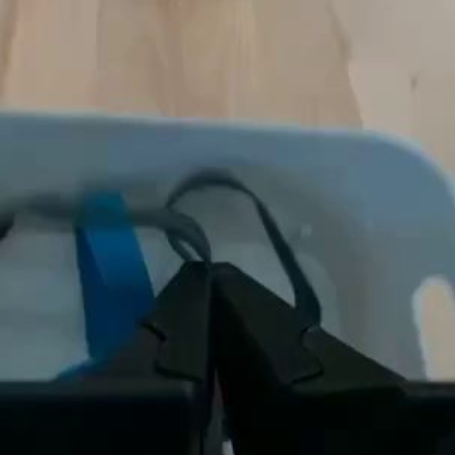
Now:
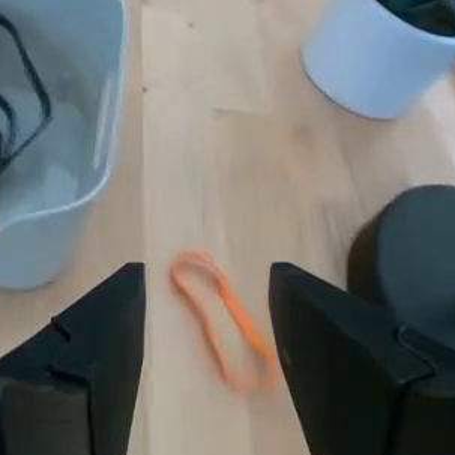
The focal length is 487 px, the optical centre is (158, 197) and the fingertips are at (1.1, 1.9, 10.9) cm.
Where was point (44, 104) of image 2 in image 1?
[291, 272]
